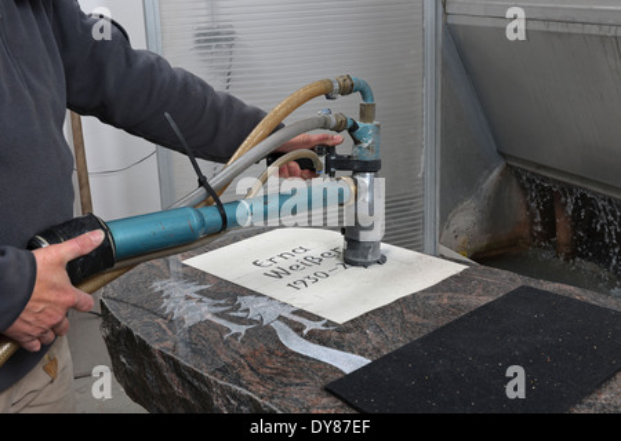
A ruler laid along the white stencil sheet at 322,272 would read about 0.50m.
